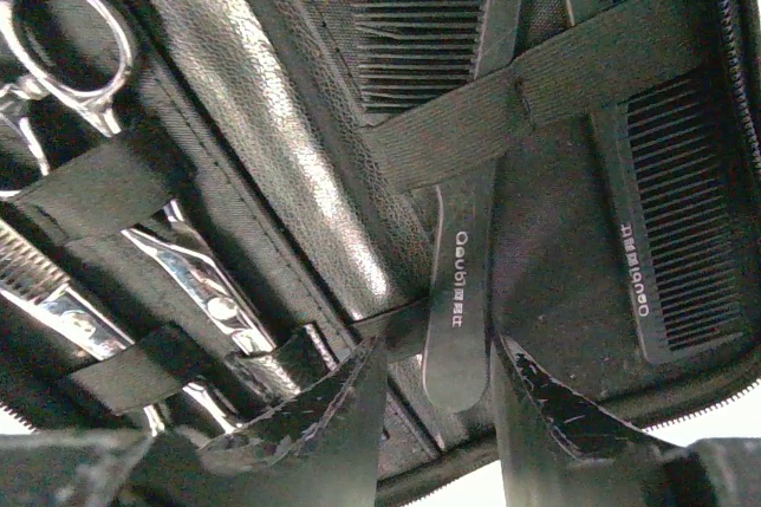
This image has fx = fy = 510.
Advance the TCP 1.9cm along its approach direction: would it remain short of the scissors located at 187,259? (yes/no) no
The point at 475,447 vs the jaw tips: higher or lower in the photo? lower
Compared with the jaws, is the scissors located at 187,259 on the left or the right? left
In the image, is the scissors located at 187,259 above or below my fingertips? above
